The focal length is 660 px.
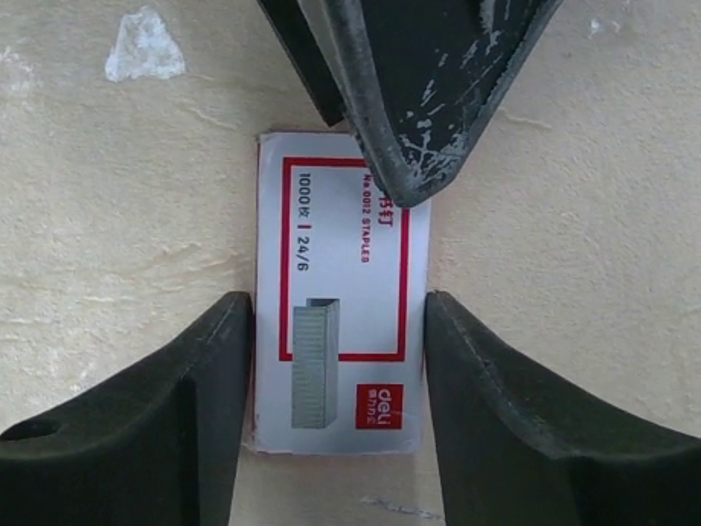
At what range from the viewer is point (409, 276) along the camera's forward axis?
0.15 m

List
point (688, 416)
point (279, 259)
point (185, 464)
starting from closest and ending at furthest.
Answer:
point (185, 464) → point (279, 259) → point (688, 416)

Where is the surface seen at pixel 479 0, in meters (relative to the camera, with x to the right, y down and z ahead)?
(0.018, -0.038, 0.093)

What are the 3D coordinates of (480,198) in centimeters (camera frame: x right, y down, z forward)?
(3.1, -1.5, 15.7)

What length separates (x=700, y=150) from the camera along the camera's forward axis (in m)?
0.16

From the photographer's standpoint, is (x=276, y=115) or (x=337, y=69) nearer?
(x=337, y=69)

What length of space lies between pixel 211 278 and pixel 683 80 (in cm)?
12.3

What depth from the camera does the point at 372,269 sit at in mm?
146

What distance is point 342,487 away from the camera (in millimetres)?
162

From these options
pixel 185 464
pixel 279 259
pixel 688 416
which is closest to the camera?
pixel 185 464

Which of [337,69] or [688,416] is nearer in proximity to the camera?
[337,69]

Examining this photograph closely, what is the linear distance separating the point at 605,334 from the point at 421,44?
0.10 metres

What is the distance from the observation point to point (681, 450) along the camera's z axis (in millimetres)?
43

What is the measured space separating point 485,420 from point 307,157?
7.8 cm

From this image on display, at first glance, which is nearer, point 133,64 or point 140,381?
point 140,381

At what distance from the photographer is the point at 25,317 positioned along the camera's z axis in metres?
0.15

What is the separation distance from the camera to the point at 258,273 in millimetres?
146

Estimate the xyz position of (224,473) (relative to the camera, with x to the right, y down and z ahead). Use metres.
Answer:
(-0.021, 0.036, 0.114)

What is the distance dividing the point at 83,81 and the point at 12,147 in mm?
21

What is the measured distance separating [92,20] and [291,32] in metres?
0.05

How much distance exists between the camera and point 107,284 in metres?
0.15

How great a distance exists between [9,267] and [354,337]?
0.08 metres

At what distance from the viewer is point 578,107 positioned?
15.7cm
